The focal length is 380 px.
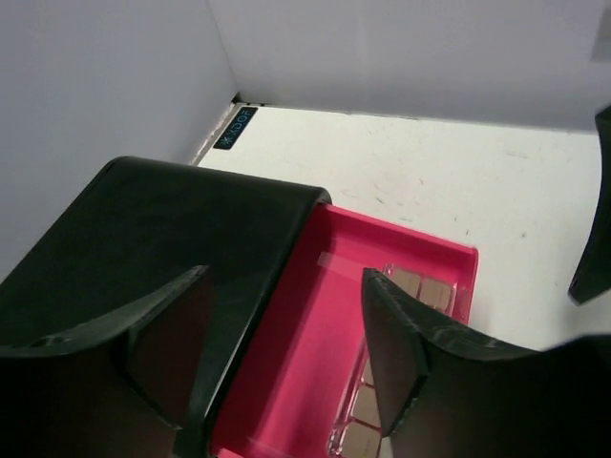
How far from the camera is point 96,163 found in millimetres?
453

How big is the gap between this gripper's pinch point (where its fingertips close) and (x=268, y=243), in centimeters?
8.9

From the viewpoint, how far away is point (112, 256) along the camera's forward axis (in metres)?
0.253

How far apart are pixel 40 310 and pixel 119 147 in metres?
0.296

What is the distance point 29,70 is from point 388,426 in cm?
44.1

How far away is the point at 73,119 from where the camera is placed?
0.413 metres

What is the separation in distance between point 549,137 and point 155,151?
535mm

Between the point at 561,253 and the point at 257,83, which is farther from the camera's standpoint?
the point at 257,83

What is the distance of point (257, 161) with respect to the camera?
56.3 centimetres

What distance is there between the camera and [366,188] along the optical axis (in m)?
0.491

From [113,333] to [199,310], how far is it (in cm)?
5.3

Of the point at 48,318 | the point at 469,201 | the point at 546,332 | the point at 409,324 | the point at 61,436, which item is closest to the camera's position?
the point at 61,436

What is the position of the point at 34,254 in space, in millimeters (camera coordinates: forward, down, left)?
(267, 16, 190)

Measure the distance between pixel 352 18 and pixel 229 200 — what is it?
1.311 ft

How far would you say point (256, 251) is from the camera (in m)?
0.234

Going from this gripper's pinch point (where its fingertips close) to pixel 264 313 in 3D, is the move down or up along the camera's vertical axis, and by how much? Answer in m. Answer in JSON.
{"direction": "down", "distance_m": 0.033}

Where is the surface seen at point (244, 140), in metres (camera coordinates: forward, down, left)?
(0.601, -0.147, 0.086)

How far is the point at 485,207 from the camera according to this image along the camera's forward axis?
43.8cm

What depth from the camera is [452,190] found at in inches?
18.20

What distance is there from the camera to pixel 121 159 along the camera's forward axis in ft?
1.053

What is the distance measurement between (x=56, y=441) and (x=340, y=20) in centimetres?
58.8

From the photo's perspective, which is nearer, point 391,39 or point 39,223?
point 39,223

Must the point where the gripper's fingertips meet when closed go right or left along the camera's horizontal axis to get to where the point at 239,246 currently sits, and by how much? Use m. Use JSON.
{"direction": "left", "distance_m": 0.032}

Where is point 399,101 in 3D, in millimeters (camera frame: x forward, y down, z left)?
(595, -209, -161)

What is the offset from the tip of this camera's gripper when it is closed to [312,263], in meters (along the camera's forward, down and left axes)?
(0.124, 0.006, -0.016)

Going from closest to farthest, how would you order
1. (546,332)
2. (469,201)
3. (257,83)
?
(546,332) < (469,201) < (257,83)

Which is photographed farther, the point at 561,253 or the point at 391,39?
the point at 391,39
